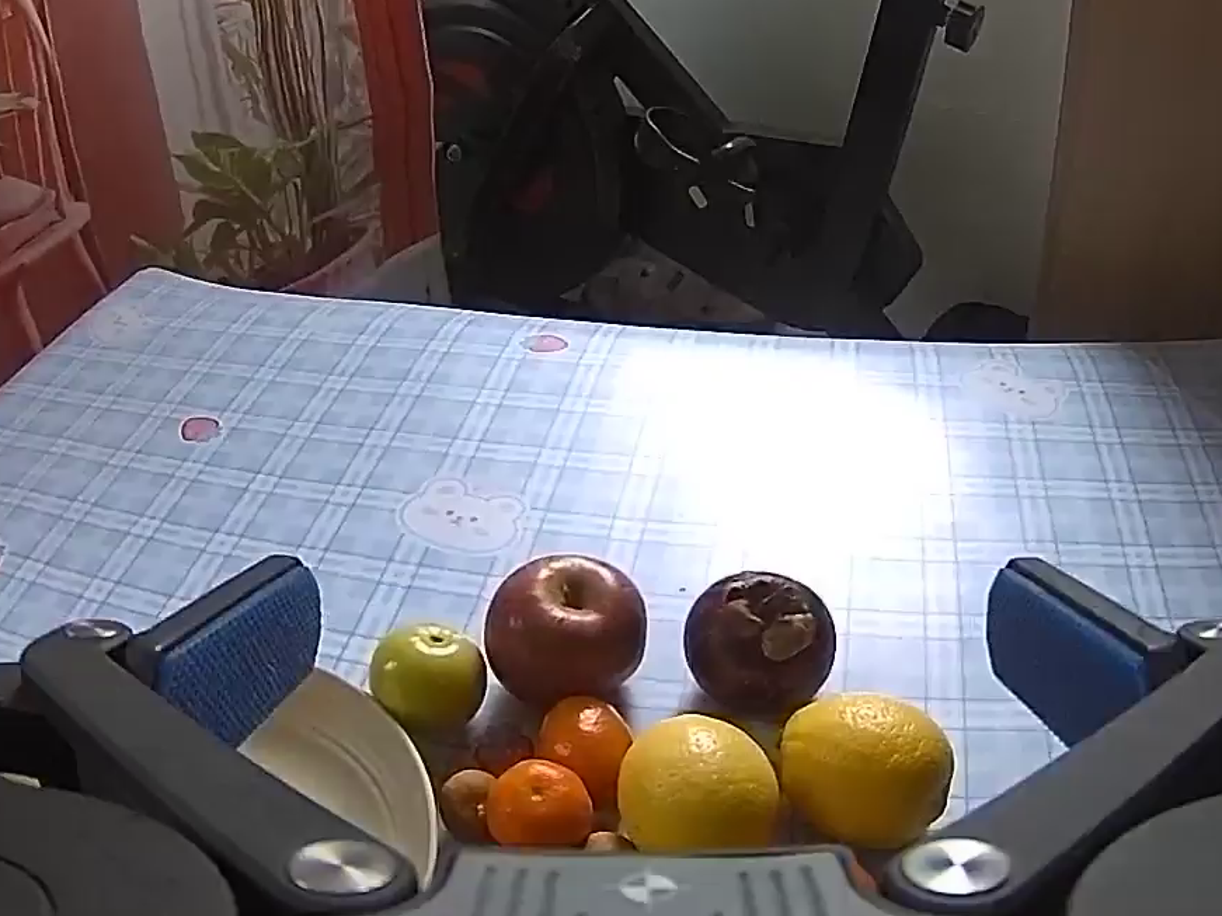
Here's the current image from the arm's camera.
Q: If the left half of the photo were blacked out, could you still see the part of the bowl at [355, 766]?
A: no
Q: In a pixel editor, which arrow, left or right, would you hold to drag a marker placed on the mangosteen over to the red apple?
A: left
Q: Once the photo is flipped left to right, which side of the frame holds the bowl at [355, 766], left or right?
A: right
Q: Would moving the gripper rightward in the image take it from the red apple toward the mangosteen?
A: yes
